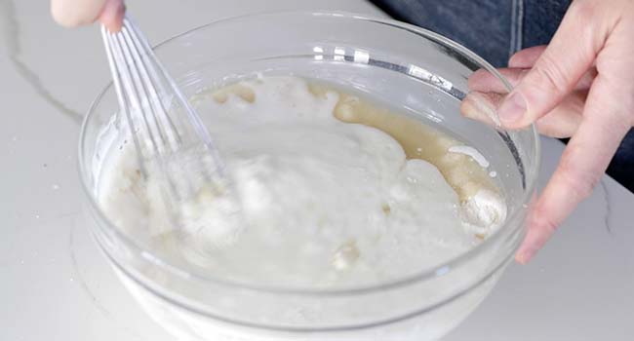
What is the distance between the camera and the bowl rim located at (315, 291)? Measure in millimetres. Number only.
684
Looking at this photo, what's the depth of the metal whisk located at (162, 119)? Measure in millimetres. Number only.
839
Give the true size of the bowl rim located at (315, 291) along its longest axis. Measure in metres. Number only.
0.232
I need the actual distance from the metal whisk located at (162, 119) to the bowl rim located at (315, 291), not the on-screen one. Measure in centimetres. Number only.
20.2
